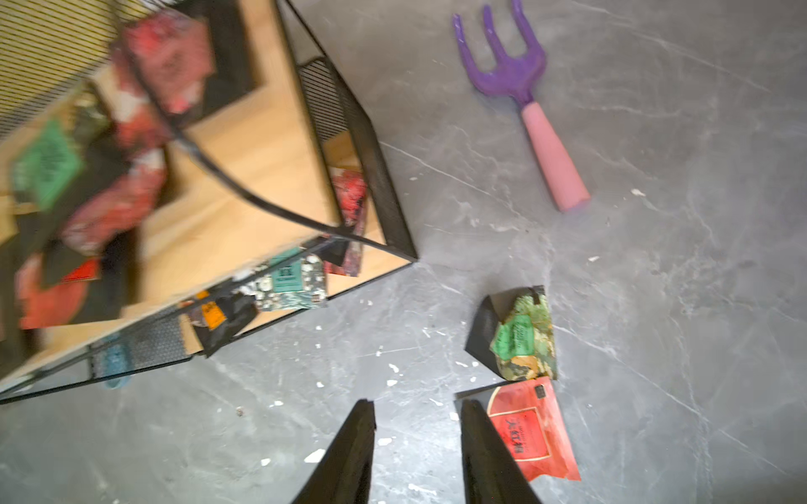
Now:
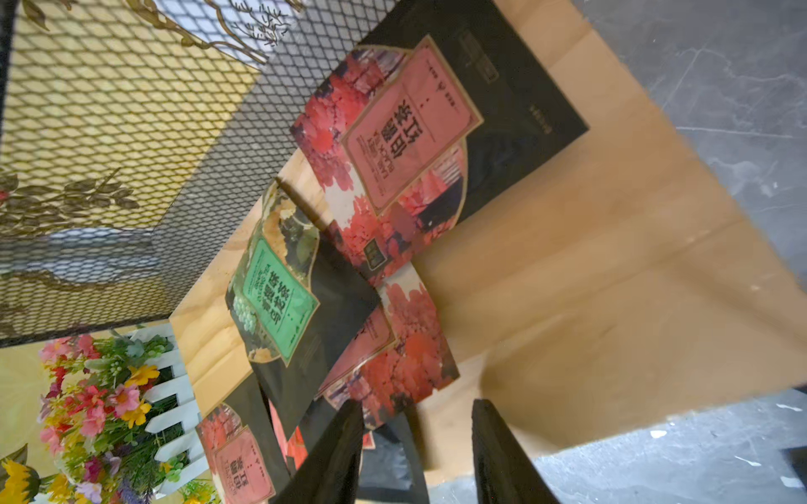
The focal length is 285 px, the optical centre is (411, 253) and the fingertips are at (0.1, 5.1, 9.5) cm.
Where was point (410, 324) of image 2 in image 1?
[145, 189]
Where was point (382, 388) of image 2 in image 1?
[111, 228]
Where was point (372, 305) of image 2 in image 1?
[119, 175]
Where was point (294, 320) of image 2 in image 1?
[61, 180]
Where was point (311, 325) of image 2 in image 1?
[73, 184]
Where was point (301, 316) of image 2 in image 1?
[68, 176]
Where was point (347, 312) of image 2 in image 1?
[99, 178]
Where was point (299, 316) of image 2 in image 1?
[66, 177]
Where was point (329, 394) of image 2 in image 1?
[69, 233]
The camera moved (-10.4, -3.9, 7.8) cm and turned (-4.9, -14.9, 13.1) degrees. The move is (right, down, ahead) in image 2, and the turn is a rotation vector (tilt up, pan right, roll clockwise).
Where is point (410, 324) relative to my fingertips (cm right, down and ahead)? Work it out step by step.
Same point in image 1: (145, 189)
Lens distortion: small
Corrected for the turn = (145, 189) rotated by (4.9, 14.9, -13.1) degrees = (248, 221)
Shift in x = 248 - 410 = -162 px
Pixels from centre = 248 - 411 = -163 px
Depth = (focal length * move right - pixels from centre * move ahead) / shift = (285 * (-10.4) - (-163) * 7.8) / (-162) = (-2964 - (-1271.4)) / (-162) = -1692.6 / (-162) = 10.4 cm
Right of the camera: about 0.0 cm
Down from the camera: about 2.4 cm
Offset = (right, down, depth) - fingertips = (0.0, 2.4, 10.4) - (0.1, 5.1, 9.5) = (-0.1, -2.7, 0.9) cm
Between the fingers? no
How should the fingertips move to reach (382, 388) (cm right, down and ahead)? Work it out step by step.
Same point in image 1: (111, 228)
Lens distortion: small
Corrected for the turn = (111, 228) rotated by (4.9, 14.9, -13.1) degrees = (234, 259)
Shift in x = 234 - 382 = -148 px
Pixels from centre = 234 - 411 = -177 px
Depth = (focal length * move right - pixels from centre * move ahead) / shift = (285 * (-10.4) - (-177) * 7.8) / (-148) = (-2964 - (-1380.6)) / (-148) = -1583.4 / (-148) = 10.7 cm
Right of the camera: about -1.1 cm
Down from the camera: about 4.7 cm
Offset = (right, down, depth) - fingertips = (-1.1, 4.7, 10.7) - (0.1, 5.1, 9.5) = (-1.2, -0.4, 1.2) cm
Between the fingers? maybe
